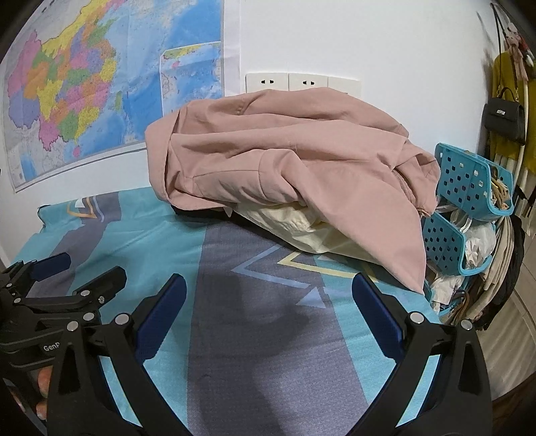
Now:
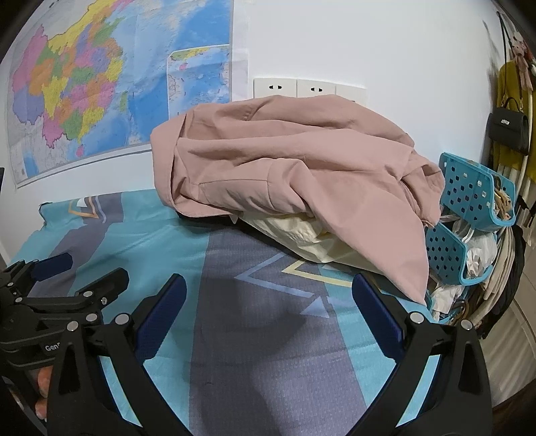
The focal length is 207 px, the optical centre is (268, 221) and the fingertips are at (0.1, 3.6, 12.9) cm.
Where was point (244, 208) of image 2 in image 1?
[238, 199]
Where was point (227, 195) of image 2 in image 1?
[220, 187]
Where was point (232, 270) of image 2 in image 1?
[229, 263]
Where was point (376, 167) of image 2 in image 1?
[369, 156]
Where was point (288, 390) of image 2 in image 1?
[286, 382]
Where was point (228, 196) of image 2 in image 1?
[221, 187]
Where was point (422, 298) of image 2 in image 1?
[420, 288]
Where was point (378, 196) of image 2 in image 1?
[372, 185]
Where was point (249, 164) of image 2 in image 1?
[240, 156]
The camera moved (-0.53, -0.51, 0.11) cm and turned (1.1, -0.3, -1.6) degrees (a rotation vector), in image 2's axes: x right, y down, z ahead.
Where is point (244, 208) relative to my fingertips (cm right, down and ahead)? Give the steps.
Match in image 1: (238, 199)
Lens distortion: small
With the camera's turn undone = (238, 199) rotated by (-1.1, 0.3, 1.6) degrees = (240, 202)
Parallax in y = 202 − 208 = -6 px, too small to triangulate
Depth by eye ≈ 24.5 cm
Right of the camera = (x − centre x) × depth ÷ focal length = (244 − 268) × 24.5 ÷ 207 = -2.8 cm
Down from the camera = (y − centre y) × depth ÷ focal length = (208 − 221) × 24.5 ÷ 207 = -1.5 cm
Offset = (right, down, depth) − fingertips = (-2.8, -1.5, 24.5) − (0.1, 3.6, 12.9) = (-2.9, -5.1, 11.6) cm
Between the fingers? no
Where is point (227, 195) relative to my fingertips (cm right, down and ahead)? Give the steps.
Match in image 1: (220, 187)
Lens distortion: small
With the camera's turn undone = (220, 187) rotated by (-1.1, 0.3, 1.6) degrees = (222, 190)
Parallax in x = 222 − 227 = -5 px, too small to triangulate
Depth by eye ≈ 24.5 cm
Right of the camera = (x − centre x) × depth ÷ focal length = (227 − 268) × 24.5 ÷ 207 = -4.9 cm
Down from the camera = (y − centre y) × depth ÷ focal length = (195 − 221) × 24.5 ÷ 207 = -3.1 cm
Offset = (right, down, depth) − fingertips = (-4.9, -3.1, 24.5) − (0.1, 3.6, 12.9) = (-5.0, -6.7, 11.6) cm
Between the fingers? no
